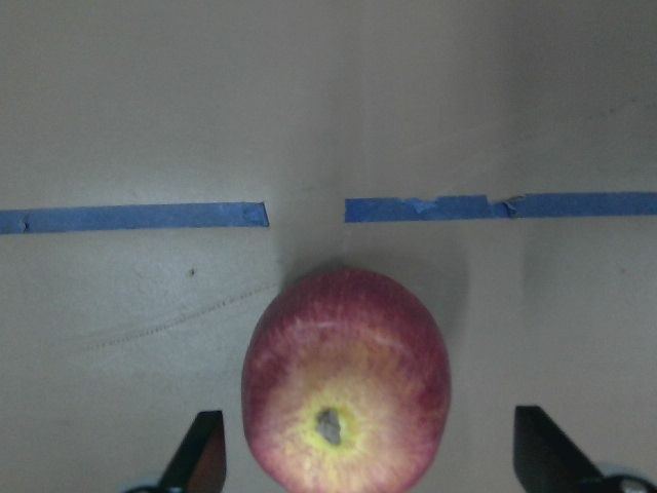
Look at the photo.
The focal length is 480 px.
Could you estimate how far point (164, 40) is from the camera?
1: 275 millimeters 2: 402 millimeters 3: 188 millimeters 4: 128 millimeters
3
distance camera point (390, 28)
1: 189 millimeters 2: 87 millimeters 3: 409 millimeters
1
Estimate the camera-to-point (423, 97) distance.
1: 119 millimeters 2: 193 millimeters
2
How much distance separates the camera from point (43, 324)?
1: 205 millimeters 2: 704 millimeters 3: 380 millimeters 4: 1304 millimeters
1
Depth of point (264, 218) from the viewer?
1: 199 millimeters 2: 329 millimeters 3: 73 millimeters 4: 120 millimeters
1
